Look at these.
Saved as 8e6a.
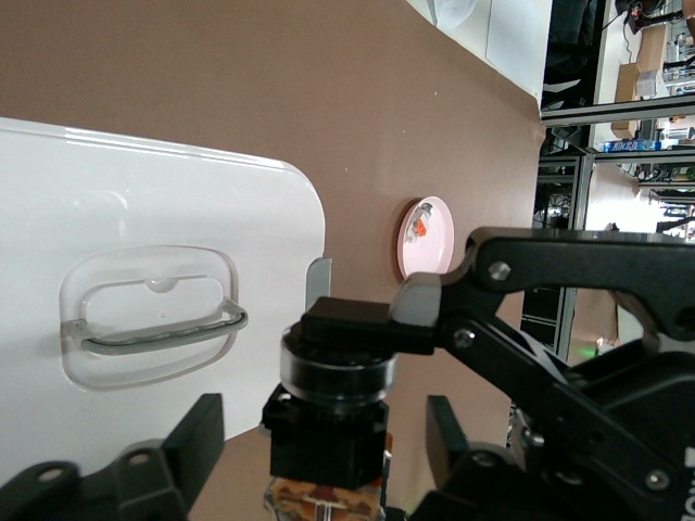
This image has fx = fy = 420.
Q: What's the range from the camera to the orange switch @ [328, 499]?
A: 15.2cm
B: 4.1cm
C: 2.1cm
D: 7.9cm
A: A: 15.2cm
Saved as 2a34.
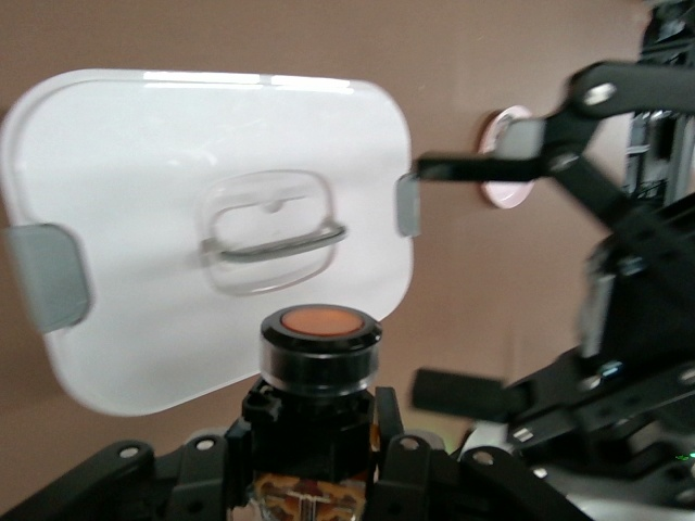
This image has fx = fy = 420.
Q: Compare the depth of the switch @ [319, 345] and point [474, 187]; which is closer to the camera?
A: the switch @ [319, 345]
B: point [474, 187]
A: A: the switch @ [319, 345]
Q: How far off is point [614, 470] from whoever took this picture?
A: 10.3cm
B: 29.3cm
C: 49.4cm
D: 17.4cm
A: D: 17.4cm
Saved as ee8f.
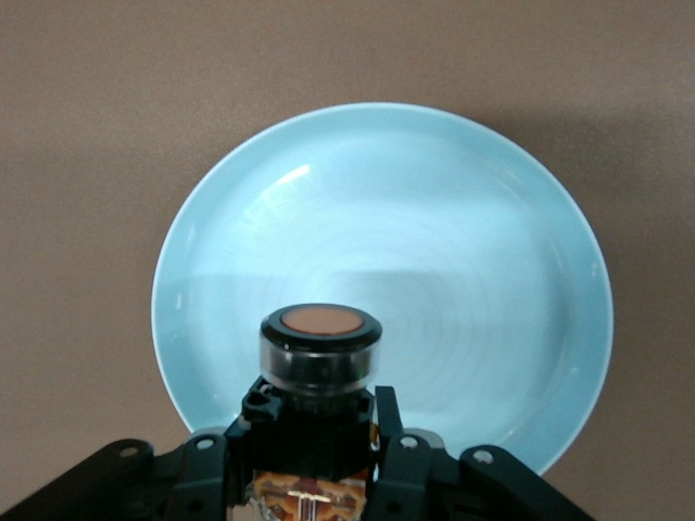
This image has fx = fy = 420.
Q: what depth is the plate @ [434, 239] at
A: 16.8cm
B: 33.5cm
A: A: 16.8cm
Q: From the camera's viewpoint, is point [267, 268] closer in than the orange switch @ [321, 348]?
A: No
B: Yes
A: A: No
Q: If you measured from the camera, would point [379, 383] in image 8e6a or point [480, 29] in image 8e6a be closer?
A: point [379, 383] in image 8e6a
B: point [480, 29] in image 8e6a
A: A: point [379, 383] in image 8e6a
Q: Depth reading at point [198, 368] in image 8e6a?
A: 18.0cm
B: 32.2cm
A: B: 32.2cm
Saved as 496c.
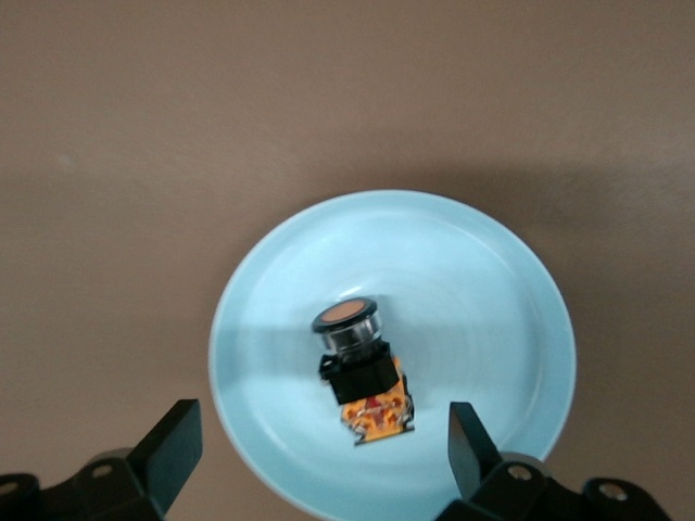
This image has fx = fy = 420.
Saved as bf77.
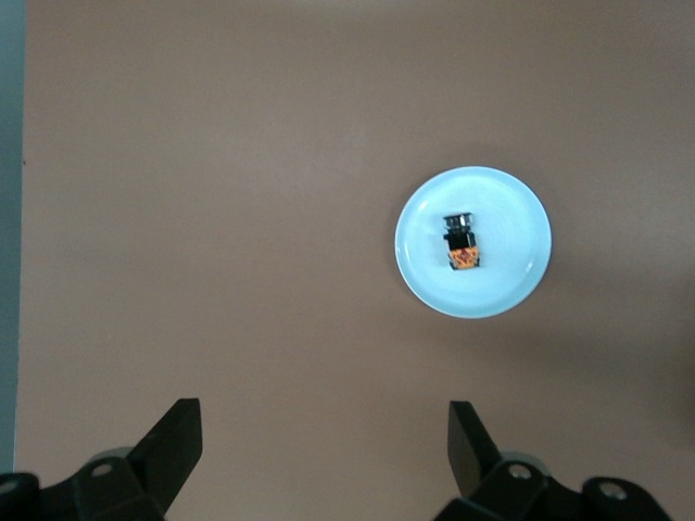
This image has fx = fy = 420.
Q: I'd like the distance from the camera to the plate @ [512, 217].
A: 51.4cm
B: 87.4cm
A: A: 51.4cm
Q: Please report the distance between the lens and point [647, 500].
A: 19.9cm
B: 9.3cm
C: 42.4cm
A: B: 9.3cm
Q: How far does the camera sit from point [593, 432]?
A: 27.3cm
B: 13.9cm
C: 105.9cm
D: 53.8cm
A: D: 53.8cm
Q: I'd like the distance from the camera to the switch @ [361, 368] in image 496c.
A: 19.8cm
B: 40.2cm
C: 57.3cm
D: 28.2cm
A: A: 19.8cm
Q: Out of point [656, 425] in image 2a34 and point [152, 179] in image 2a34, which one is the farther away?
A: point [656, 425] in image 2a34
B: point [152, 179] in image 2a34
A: B: point [152, 179] in image 2a34
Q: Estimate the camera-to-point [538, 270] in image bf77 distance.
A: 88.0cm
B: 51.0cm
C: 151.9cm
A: B: 51.0cm
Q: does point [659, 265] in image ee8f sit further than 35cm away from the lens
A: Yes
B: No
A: B: No
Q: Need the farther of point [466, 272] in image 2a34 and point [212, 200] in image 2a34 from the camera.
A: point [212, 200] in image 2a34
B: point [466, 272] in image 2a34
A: B: point [466, 272] in image 2a34
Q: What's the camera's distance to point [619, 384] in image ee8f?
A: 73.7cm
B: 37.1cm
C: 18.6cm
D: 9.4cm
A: C: 18.6cm
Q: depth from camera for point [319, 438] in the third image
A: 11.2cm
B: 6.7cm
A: A: 11.2cm
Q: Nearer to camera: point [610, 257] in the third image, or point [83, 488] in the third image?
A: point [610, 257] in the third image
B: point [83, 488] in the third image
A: B: point [83, 488] in the third image
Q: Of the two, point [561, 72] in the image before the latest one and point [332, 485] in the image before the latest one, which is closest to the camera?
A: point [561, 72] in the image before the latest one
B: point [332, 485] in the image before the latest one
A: A: point [561, 72] in the image before the latest one
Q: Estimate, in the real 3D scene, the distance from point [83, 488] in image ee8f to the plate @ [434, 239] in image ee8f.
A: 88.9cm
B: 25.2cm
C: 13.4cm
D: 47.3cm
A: C: 13.4cm
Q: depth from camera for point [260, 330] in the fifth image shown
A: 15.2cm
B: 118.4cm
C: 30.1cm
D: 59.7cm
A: D: 59.7cm
